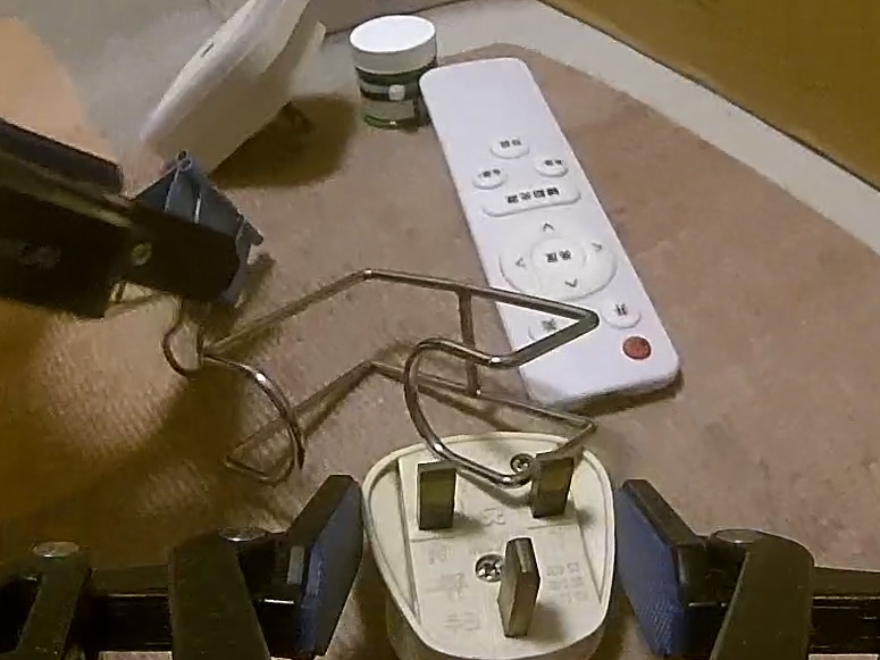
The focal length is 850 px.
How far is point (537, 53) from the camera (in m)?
0.346
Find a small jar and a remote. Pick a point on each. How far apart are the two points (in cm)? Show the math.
Small jar: at (392, 50), depth ~ 28.3 cm
Remote: at (544, 234), depth ~ 23.3 cm
Offset across the image ~ 8.3 cm
Depth offset = 28.3 - 23.3 = 5.0 cm
Total distance = sqrt(offset across the image**2 + depth offset**2) = sqrt(8.3**2 + 5.0**2) = 9.7 cm
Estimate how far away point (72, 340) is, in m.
0.223
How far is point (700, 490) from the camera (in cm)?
18.4
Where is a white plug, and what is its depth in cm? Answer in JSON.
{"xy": [500, 578], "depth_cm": 13.3}
